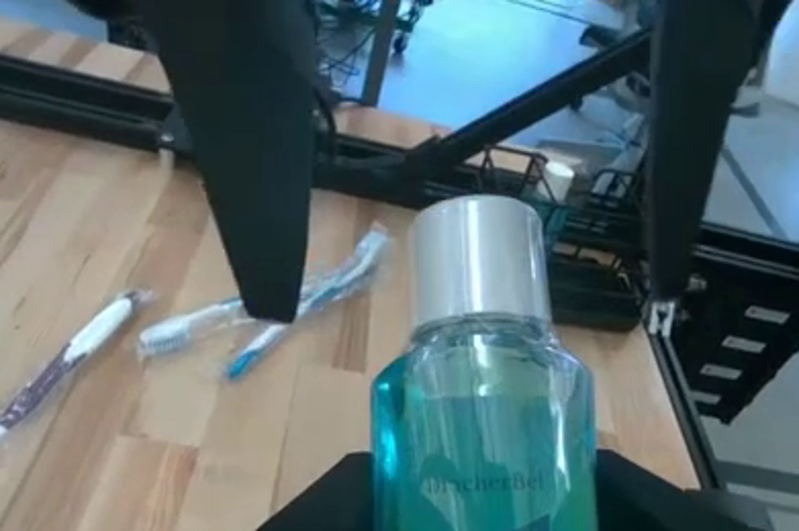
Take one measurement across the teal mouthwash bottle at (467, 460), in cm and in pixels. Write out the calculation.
Physical span ≈ 3.2 cm
Endpoints: (374, 463), (592, 457)
Apparent span = √((592 - 374)² + (463 - 457)²) = 218 px
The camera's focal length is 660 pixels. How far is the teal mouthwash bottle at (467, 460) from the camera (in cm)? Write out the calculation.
Distance from the camera = focal length × physical span / apparent span = 660 × 3.2 / 218 = 9.7 cm
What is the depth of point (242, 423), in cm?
38.5
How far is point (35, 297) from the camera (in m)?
0.414
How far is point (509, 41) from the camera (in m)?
3.520
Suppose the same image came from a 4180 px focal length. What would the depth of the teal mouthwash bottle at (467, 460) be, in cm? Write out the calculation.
Distance from the camera = focal length × physical span / apparent span = 4180 × 3.2 / 218 = 61.4 cm
